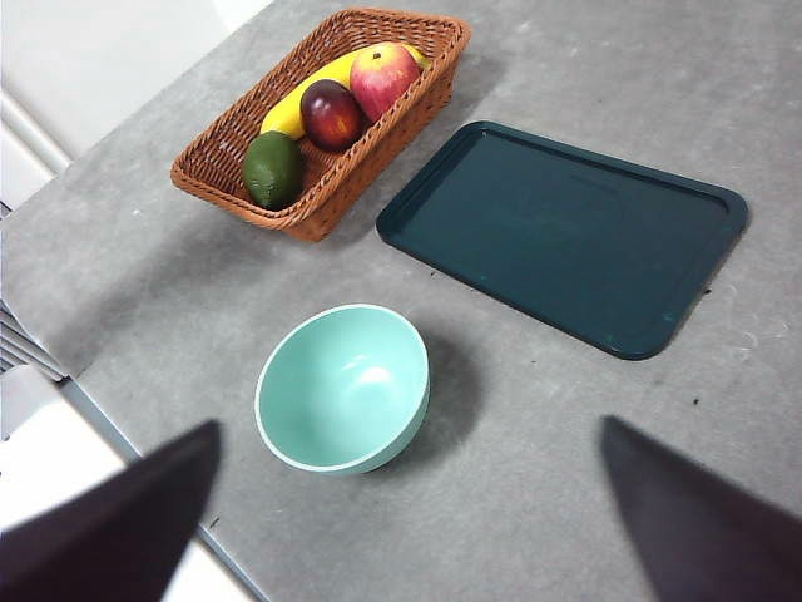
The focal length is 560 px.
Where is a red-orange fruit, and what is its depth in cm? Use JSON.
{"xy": [385, 78], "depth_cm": 53.7}
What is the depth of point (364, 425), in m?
0.400
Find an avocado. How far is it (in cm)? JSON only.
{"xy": [275, 166], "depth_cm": 52.8}
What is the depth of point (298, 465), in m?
0.339
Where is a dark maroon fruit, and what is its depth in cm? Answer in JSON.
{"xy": [331, 112], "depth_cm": 54.8}
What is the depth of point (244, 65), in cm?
76.8
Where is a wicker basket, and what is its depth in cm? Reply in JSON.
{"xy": [313, 216], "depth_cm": 49.6}
